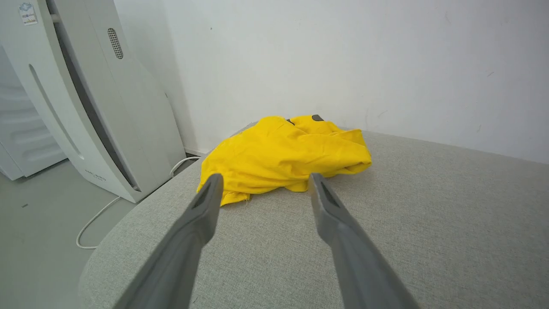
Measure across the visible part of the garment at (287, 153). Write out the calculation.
Physical size ≈ 24.1 cm
Opposite edges: (201, 168), (363, 141)
Apparent size = sqrt((363 - 201)^2 + (168 - 141)^2) = 164 px
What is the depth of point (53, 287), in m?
0.607
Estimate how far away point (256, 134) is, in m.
0.331
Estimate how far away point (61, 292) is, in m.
0.591
